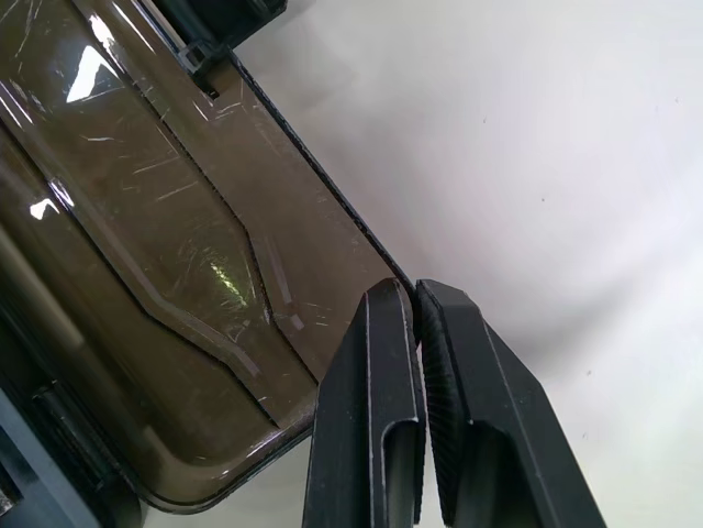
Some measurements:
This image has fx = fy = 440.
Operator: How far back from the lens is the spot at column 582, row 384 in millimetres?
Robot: 119 millimetres
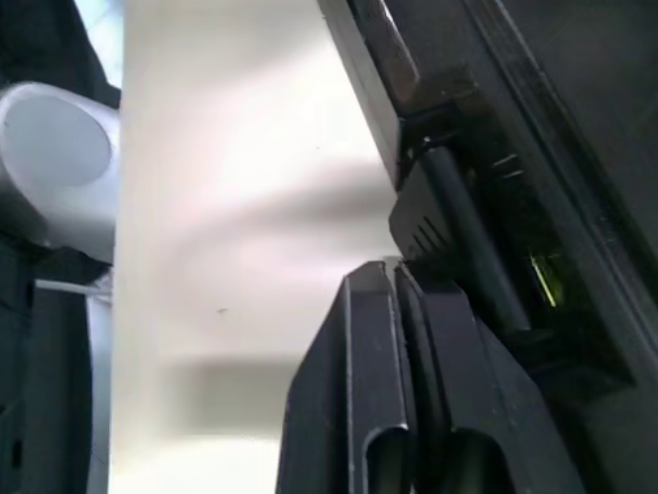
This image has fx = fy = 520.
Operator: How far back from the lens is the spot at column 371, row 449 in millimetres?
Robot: 58 millimetres
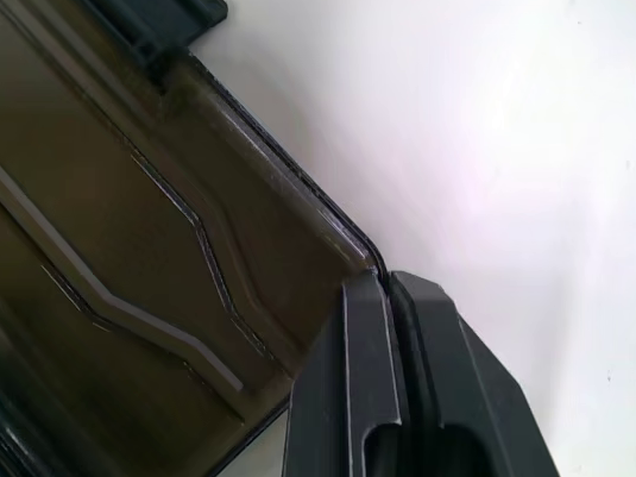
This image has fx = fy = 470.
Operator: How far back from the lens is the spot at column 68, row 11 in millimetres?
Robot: 117 millimetres
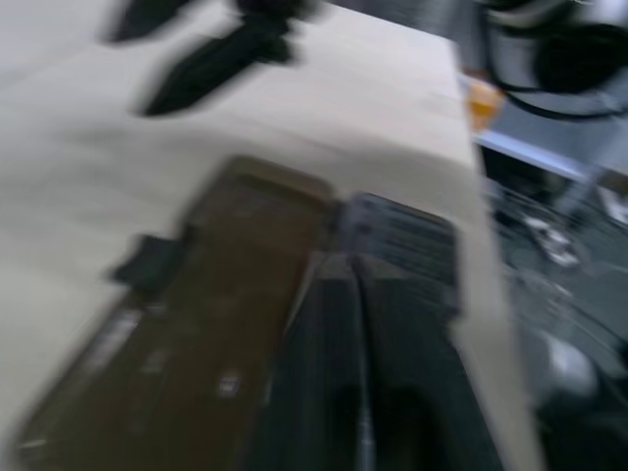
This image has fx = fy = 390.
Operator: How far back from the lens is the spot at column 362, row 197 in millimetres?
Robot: 248 millimetres
